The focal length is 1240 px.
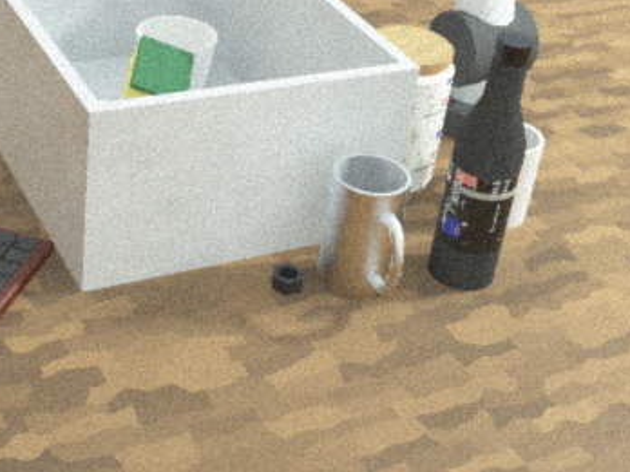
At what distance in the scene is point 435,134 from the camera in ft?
3.912

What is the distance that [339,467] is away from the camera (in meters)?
0.901

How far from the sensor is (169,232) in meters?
1.037

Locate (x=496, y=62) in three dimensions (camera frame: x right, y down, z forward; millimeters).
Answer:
(146, -140, 999)

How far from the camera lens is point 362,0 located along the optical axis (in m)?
1.605

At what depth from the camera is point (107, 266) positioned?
102.5 cm

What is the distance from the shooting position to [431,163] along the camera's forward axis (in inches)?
47.89

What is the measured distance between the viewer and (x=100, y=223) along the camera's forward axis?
99.6 centimetres

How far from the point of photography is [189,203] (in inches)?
40.54

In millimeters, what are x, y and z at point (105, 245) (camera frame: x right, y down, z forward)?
(-170, 7, 1012)

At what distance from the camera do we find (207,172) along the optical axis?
102.1 cm

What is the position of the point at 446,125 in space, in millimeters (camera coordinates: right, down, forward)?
(140, -118, 1323)
